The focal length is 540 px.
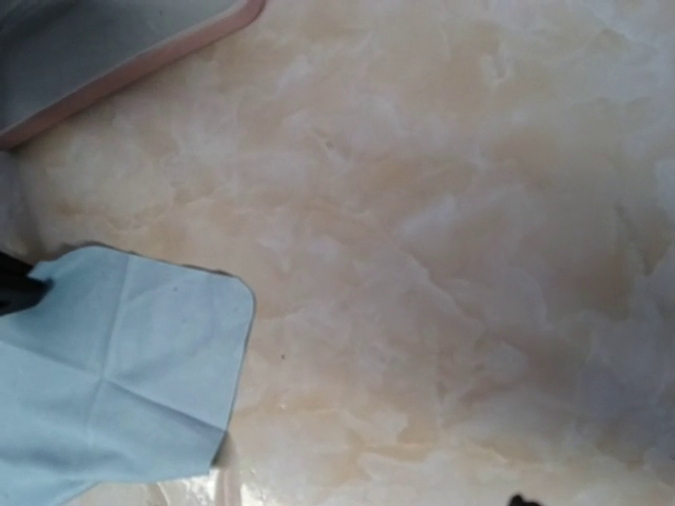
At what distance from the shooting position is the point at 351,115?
0.668 ft

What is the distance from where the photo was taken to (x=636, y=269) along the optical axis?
0.552 feet

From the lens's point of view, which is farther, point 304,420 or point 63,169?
point 63,169

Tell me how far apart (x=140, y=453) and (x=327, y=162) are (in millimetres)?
141

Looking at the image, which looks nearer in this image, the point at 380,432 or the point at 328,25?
the point at 380,432

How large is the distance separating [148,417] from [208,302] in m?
0.06

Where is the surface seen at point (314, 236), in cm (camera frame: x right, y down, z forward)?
(-0.7, -0.6, 20.1)

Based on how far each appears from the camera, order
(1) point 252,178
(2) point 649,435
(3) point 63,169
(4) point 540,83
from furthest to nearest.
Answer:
(3) point 63,169
(1) point 252,178
(4) point 540,83
(2) point 649,435

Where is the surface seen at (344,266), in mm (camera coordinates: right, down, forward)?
(4, 5, 196)

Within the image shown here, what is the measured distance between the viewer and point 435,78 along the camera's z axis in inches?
7.75

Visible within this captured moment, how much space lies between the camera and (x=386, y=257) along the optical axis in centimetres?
19.2

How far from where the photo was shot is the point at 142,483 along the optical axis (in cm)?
20.6

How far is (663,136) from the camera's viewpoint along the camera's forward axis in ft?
0.56

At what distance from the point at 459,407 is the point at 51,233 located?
0.641 ft

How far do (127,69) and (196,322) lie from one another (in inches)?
4.69

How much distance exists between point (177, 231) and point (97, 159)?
5.9 cm

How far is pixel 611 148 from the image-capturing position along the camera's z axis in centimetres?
17.6

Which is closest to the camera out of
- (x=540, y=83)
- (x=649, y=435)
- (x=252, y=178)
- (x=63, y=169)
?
(x=649, y=435)

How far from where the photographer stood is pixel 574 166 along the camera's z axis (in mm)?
179

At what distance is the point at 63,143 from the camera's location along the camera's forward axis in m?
0.24

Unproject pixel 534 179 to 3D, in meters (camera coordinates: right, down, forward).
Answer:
(0.071, -0.026, 0.182)

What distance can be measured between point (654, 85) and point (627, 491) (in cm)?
14.3

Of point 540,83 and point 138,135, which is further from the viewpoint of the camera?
point 138,135
